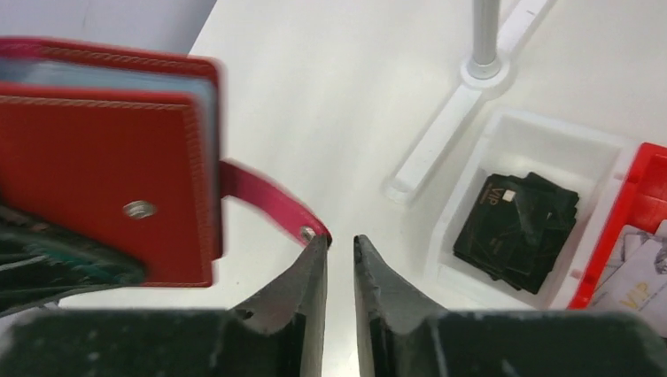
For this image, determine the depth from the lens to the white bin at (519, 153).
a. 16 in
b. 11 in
a.
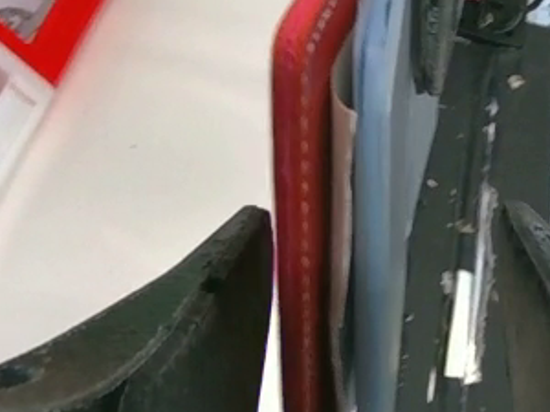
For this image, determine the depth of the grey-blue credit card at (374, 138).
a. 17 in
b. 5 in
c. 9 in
b.
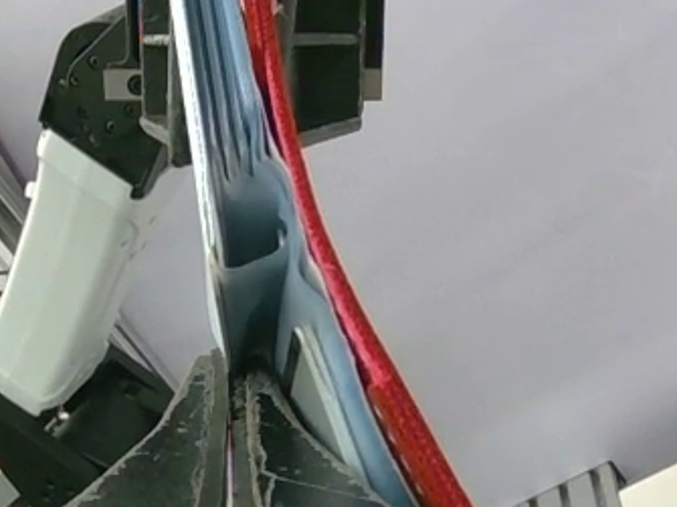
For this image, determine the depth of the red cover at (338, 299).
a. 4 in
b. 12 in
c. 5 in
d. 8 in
c.
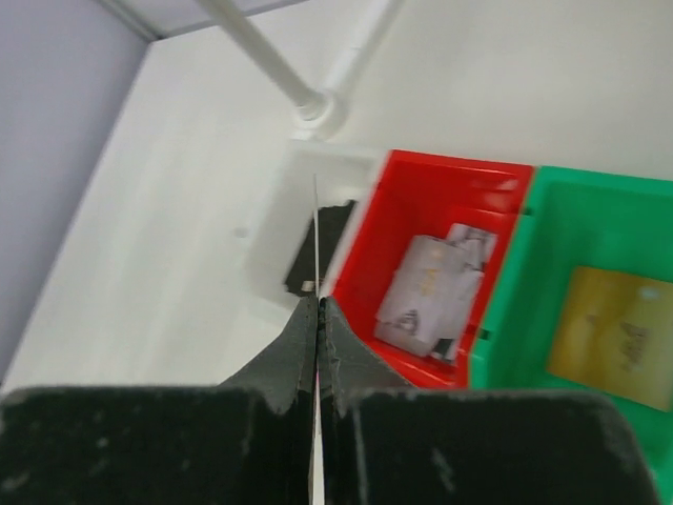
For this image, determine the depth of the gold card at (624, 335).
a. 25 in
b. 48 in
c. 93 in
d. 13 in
d.
